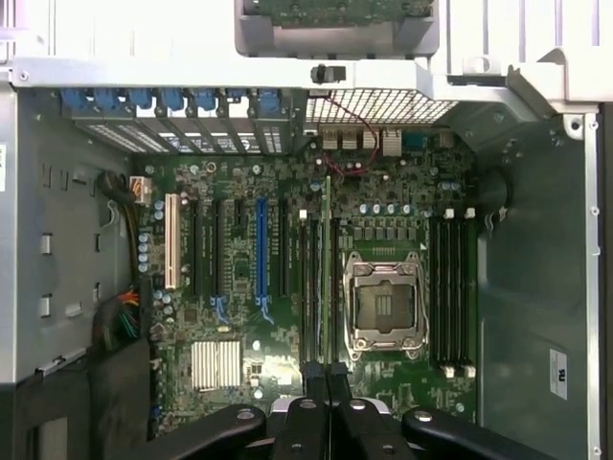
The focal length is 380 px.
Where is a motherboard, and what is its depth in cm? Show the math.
Location: (288, 261)
Endpoints: (153, 288), (475, 273)
Apparent size = √((475 - 153)² + (288 - 273)²) = 322 px
Physical size ≈ 30.7 cm
Distance = focal length · physical size / apparent size = 380 · 30.7 / 322 = 36.2 cm
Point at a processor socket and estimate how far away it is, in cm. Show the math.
Location: (386, 320)
Endpoints: (384, 263), (387, 350)
Apparent size = √((387 - 384)² + (350 - 263)²) = 87 px
Physical size ≈ 8.2 cm
Distance = focal length · physical size / apparent size = 380 · 8.2 / 87 = 35.8 cm
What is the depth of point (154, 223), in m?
0.35
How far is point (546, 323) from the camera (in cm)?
26.2
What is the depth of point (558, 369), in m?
0.25
